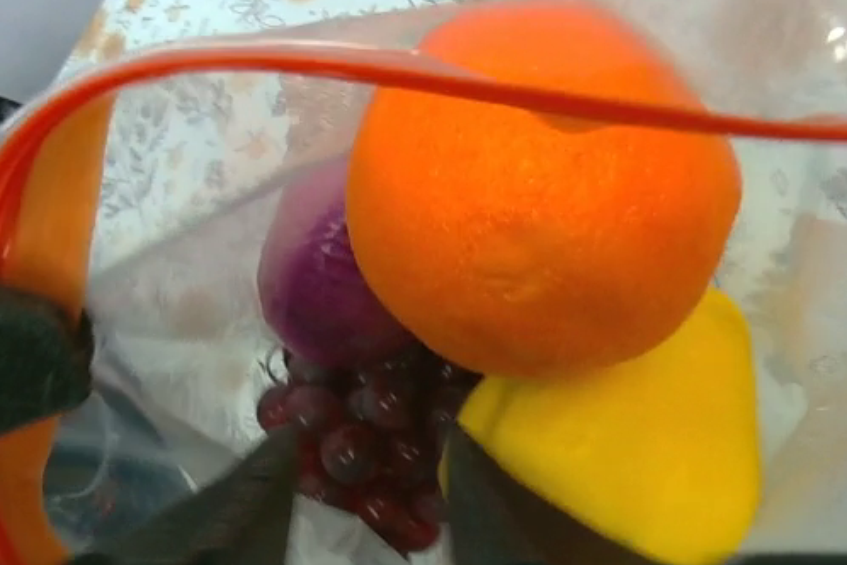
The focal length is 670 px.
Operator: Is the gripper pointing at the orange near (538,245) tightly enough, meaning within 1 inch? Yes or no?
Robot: No.
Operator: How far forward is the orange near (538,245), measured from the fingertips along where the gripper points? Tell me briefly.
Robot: Around 0.3 inches forward.
